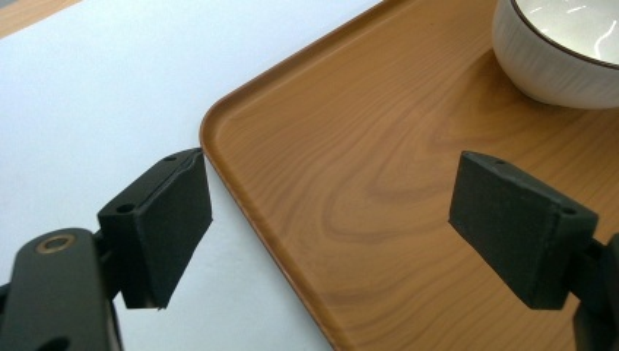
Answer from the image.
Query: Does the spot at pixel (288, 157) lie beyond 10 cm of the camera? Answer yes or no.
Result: Yes.
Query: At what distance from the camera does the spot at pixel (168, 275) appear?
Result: 7.9 cm.
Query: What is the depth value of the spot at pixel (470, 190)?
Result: 9.6 cm.
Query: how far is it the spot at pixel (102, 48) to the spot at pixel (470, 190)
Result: 33.7 cm.
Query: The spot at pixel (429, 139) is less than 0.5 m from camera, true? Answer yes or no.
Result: Yes.
